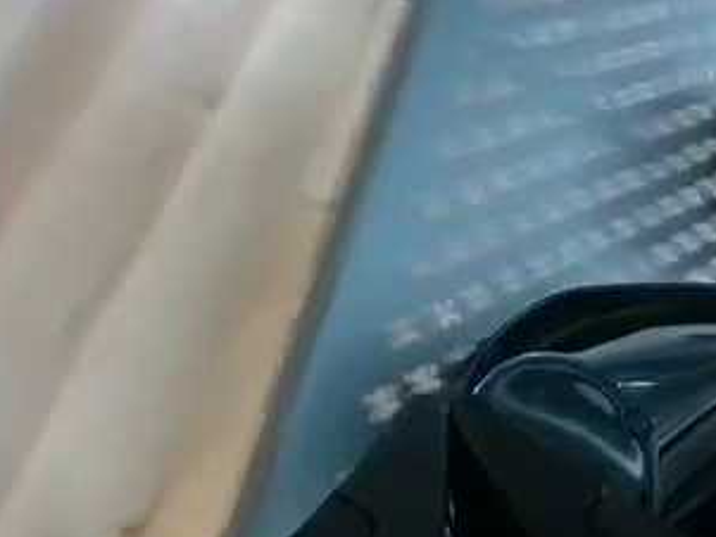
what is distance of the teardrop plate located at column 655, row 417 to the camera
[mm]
133 millimeters
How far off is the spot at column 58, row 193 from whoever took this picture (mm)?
286 millimeters
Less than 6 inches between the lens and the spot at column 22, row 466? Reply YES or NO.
NO
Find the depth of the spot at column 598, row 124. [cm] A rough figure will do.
21 centimeters
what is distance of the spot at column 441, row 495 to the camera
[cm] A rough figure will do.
7 centimeters
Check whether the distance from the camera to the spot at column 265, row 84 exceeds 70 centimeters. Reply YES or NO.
NO
